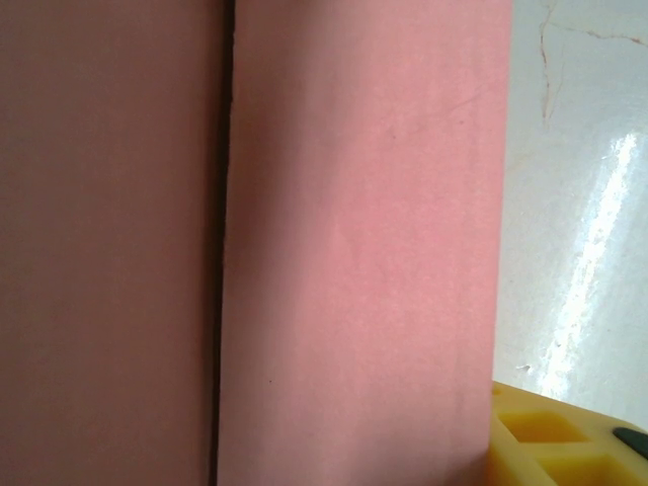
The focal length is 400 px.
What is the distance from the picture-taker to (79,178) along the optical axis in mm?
50

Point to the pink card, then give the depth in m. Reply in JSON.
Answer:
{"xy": [354, 243], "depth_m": 0.054}

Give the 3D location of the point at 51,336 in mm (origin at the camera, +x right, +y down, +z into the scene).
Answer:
(-35, 12, 50)

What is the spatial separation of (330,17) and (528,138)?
0.427 ft

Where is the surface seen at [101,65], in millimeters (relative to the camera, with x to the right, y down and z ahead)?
(-28, -22, 50)

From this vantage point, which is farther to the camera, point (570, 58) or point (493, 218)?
point (570, 58)

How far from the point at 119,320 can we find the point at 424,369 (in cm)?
4.3

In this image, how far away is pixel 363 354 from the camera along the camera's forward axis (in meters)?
0.055

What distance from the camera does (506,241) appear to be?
156 mm

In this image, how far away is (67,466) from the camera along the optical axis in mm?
53

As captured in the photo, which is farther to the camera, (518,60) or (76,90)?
(518,60)

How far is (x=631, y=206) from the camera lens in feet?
0.501

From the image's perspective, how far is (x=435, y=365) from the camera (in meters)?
0.056

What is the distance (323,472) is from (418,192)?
4.2 centimetres

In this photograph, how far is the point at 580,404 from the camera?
154mm

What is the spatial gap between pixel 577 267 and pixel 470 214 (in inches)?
5.01

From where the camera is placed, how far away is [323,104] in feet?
0.174
